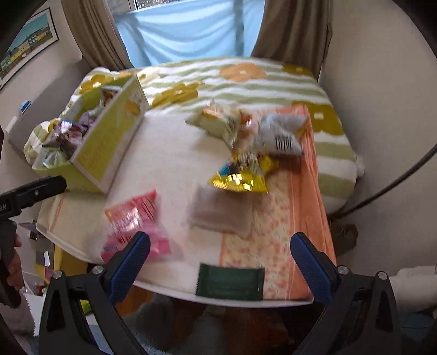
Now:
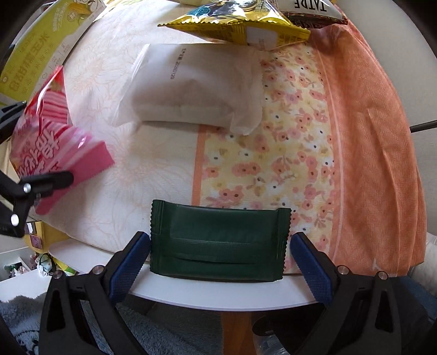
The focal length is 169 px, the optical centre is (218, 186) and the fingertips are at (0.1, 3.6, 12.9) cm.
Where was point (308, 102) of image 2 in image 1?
[278, 213]
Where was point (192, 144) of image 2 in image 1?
[219, 238]
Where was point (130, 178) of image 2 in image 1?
[189, 252]
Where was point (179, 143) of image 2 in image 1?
[213, 237]
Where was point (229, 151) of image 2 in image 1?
[236, 242]
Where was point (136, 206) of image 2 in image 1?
[191, 265]
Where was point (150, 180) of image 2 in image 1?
[199, 253]
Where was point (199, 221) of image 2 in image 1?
[222, 272]
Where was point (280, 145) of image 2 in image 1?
[260, 238]
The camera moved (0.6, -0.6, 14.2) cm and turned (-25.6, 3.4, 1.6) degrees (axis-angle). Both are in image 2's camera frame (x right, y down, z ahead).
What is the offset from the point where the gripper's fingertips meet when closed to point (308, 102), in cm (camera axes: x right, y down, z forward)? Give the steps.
Match in image 1: (278, 213)
Lens distortion: too large to triangulate
Estimated depth ~ 11.1 cm
Right of the camera ~ 7.4 cm
Down from the camera ~ -6.9 cm
Offset = (right, down, depth) - fingertips = (7.4, -6.9, 11.1) - (0.1, 3.6, 12.9) = (7.3, -10.5, -1.8) cm
If I closed now, would that point be between the fingertips? no
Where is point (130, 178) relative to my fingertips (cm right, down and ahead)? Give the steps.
Match in image 1: (189, 252)
Lens distortion: too large to triangulate
Estimated depth ~ 11.1 cm
Right of the camera ~ -6.4 cm
Down from the camera ~ -0.6 cm
Offset = (right, down, depth) - fingertips = (-6.4, -0.6, 11.1) - (0.1, 3.6, 12.9) = (-6.5, -4.2, -1.8) cm
If I closed now, would that point be between the fingertips? no
